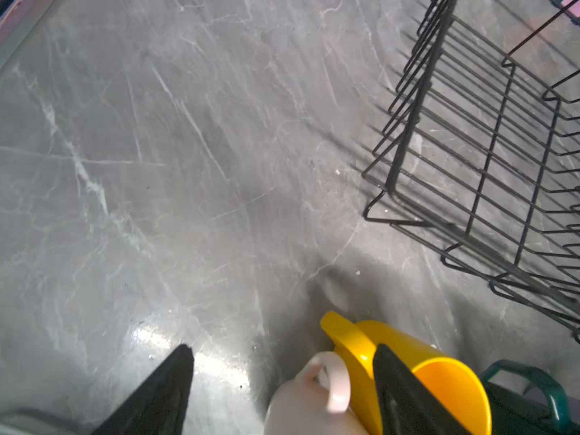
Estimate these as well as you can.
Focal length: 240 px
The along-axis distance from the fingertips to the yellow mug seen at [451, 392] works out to 5 centimeters.
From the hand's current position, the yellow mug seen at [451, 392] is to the right.
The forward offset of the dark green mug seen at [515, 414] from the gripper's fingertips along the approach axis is 5 centimeters.
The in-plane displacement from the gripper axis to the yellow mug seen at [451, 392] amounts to 13 centimeters right and 11 centimeters down.
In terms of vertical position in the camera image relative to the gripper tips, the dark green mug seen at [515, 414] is further down.
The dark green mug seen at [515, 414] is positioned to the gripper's right.
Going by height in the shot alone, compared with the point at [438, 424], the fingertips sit higher.
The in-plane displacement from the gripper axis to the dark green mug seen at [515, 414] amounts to 20 centimeters right and 14 centimeters down.
